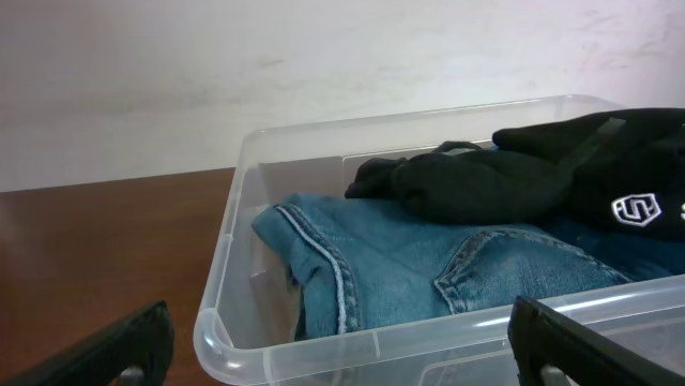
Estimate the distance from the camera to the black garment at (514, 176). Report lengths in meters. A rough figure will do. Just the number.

0.25

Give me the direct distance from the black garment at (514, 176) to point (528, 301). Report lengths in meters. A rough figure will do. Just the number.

0.19

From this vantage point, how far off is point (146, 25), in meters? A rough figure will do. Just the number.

0.50

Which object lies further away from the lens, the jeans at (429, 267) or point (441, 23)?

point (441, 23)

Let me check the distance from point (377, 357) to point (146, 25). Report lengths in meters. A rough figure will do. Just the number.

0.56

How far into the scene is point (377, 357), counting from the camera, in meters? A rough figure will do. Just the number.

0.16

